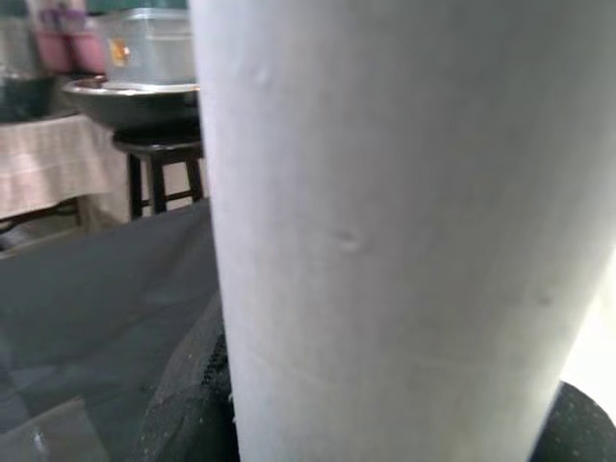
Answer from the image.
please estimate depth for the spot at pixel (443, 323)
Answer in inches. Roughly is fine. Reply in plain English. Looking through the camera, the spot at pixel (443, 323) is about 2 inches away.
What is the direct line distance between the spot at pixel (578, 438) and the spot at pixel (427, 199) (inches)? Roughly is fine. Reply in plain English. Measured in 3D, the distance from the spot at pixel (578, 438) to the spot at pixel (427, 199) is 2 inches.
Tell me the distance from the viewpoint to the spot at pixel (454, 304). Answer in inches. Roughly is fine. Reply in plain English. The distance from the camera to the spot at pixel (454, 304) is 2 inches.
